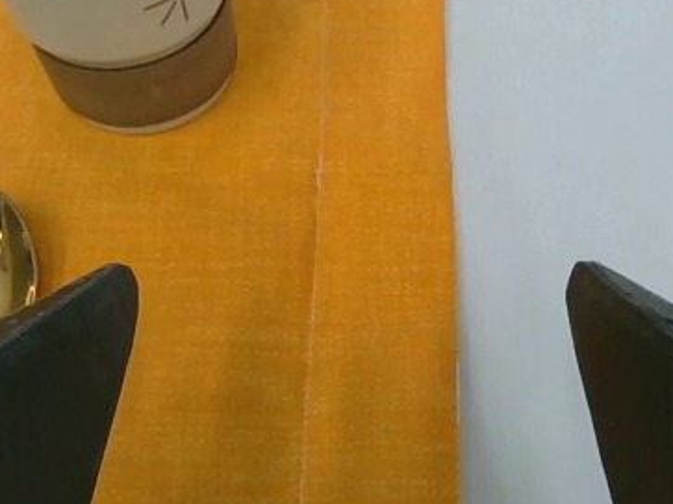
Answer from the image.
camera depth of the spot at (379, 436) (cm):
21.2
the spot at (486, 369) distance to camera (cm):
22.2
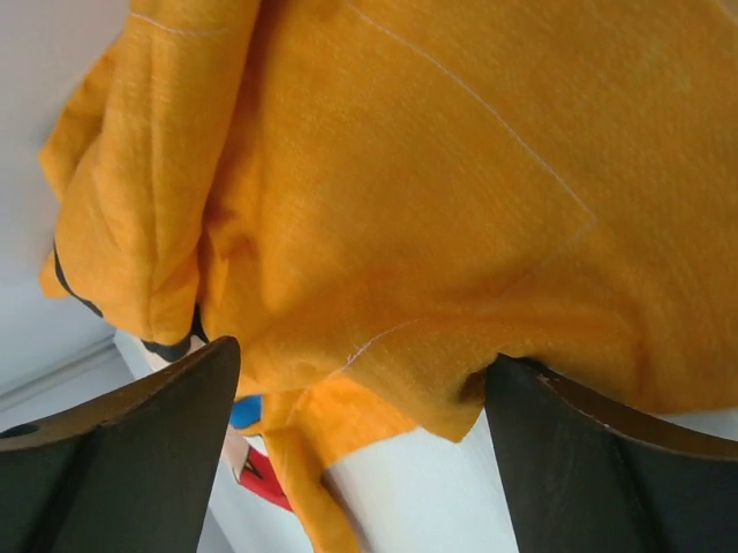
camera depth of the spot at (0, 389) (cm):
59.6
the spot at (646, 486) distance to camera (cm):
6.2
